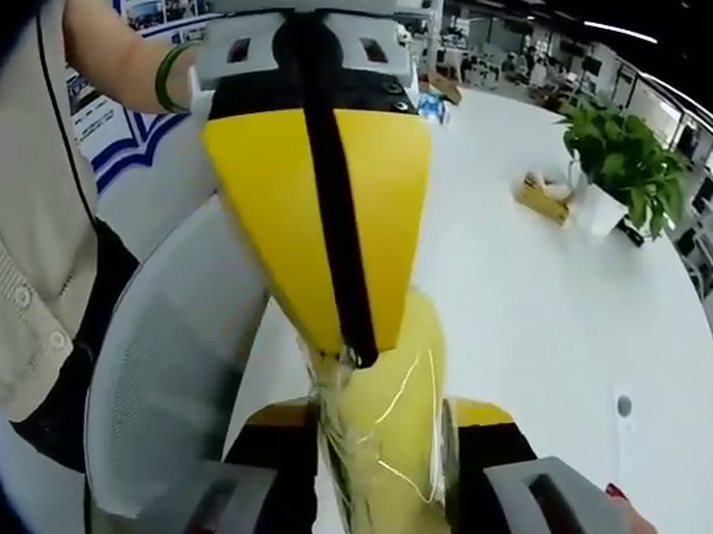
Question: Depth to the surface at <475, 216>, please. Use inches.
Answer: The surface at <475, 216> sits about 21.1 inches away.

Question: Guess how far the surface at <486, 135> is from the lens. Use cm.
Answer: Looks like 83.1 centimetres.

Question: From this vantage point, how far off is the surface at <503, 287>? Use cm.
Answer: About 41.9 centimetres.

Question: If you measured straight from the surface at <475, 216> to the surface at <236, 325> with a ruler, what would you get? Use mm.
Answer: Roughly 492 millimetres.

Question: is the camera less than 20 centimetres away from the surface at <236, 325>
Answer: No

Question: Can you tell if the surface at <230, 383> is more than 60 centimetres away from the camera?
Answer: No

